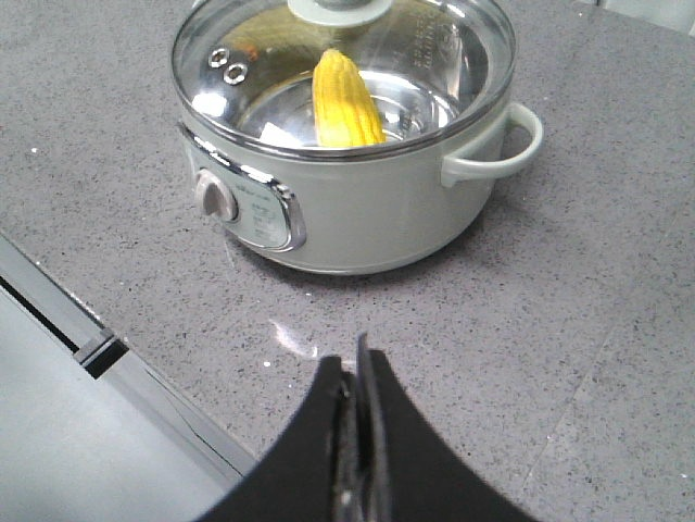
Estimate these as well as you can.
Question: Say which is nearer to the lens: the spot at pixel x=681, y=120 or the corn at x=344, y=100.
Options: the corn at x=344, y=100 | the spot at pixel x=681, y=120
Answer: the corn at x=344, y=100

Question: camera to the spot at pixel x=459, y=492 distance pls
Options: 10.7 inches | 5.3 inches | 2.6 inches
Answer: 2.6 inches

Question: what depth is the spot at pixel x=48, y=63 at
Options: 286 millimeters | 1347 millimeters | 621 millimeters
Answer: 621 millimeters

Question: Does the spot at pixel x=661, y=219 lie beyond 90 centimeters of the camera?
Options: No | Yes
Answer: No

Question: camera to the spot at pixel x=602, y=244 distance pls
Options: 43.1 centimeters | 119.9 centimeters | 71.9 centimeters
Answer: 43.1 centimeters

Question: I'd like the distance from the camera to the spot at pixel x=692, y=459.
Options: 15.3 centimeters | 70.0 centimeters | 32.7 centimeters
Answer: 32.7 centimeters

